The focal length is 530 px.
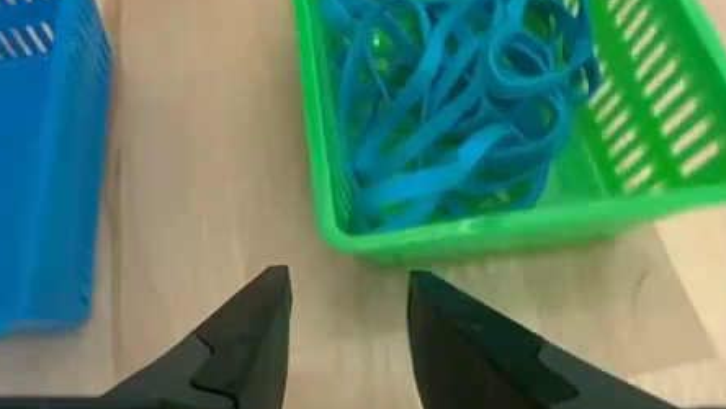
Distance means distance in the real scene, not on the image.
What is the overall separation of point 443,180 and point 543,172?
52mm

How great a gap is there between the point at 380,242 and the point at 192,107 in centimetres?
12.6

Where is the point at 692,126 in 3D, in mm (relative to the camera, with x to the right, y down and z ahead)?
(92, -22, 159)

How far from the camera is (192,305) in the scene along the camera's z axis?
0.180 meters

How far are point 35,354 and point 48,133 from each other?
8.1cm

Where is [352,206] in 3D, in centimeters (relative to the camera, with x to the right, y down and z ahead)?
(-0.4, 0.1, 16.1)

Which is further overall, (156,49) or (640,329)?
(156,49)

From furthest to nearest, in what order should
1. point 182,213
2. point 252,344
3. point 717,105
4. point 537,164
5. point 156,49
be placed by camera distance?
point 156,49, point 182,213, point 537,164, point 717,105, point 252,344

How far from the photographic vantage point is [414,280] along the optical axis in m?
0.102

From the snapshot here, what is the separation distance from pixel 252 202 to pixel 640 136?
13.3 centimetres

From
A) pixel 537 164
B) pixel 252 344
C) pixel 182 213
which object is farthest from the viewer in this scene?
pixel 182 213

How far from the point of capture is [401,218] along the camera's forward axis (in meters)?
0.156

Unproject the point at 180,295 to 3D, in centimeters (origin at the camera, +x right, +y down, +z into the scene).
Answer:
(-6.5, 3.2, 18.2)

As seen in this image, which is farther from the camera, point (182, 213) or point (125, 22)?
point (125, 22)

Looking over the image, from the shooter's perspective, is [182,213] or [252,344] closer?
[252,344]

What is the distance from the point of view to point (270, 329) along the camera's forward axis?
0.242 ft

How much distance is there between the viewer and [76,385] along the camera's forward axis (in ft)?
0.554

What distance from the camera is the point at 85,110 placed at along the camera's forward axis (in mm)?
184

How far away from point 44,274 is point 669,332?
0.188 meters

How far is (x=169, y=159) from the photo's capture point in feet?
0.674

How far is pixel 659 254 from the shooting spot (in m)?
0.186

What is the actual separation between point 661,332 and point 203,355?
0.158m

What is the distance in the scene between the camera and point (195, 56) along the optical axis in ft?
0.745
